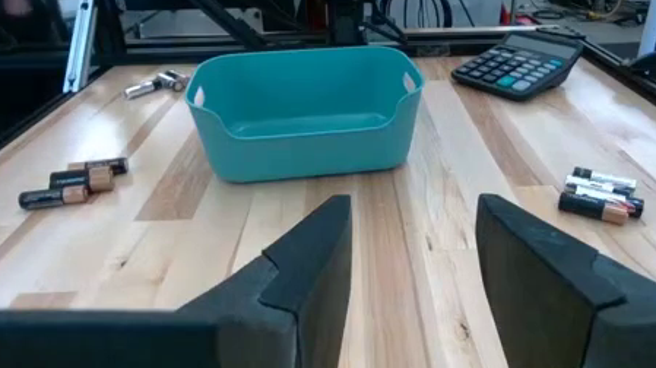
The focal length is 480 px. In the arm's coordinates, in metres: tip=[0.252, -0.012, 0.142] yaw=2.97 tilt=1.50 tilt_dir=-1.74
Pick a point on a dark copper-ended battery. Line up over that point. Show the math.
Dark copper-ended battery: pixel (41, 199)
Spot straight below the gripper: below the image
Offset right in the image ~ -0.279 m
Offset up in the image ~ 0.236 m
Image right, in the arm's axes = (cos(yaw), sin(yaw)) = (cos(2.97), sin(2.97)) = (-0.985, 0.171)
Image up, in the arm's axes = (-sin(yaw), cos(yaw)) = (-0.171, -0.985)
Move = offset right * image right + offset up * image up = -0.279 * (-0.985, 0.171) + 0.236 * (-0.171, -0.985) = (0.234, -0.280) m
Goal = tip + move = (0.252, -0.012) + (0.234, -0.280) = (0.486, -0.292) m
Length of the move = sqrt(0.234**2 + (-0.280)**2) = 0.365 m
Already lined up (within 0.02 m)? 0.365 >= 0.02, so no
